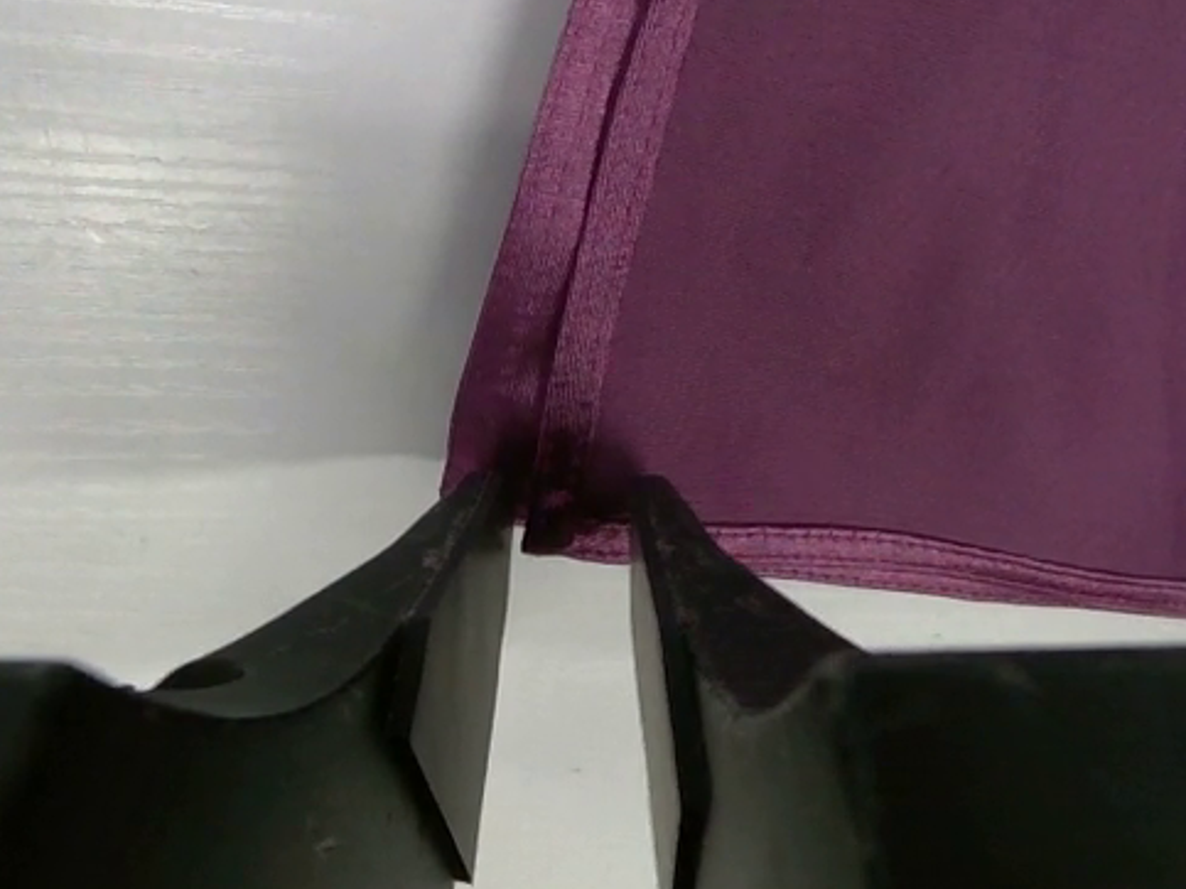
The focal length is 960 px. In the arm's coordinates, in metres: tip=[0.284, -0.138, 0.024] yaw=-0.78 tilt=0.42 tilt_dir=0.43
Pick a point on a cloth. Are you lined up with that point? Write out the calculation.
Cloth: pixel (944, 236)
Where the gripper would land: (561, 470)
Error right in the image ≈ 0.062 m
Error up in the image ≈ 0.034 m
Image right, in the arm's axes = (cos(yaw), sin(yaw)) = (cos(-0.78), sin(-0.78)) = (0.711, -0.703)
Image up, in the arm's axes = (-sin(yaw), cos(yaw)) = (0.703, 0.711)
Move = error right × image right + error up × image up = 0.062 × (0.711, -0.703) + 0.034 × (0.703, 0.711) = (0.068, -0.019) m
Target = tip + move = (0.284, -0.138) + (0.068, -0.019) = (0.352, -0.157) m
Length of the move = √(0.068² + (-0.019)²) = 0.071 m
Lined up (within 0.02 m)? 0.071 ≥ 0.02, so no
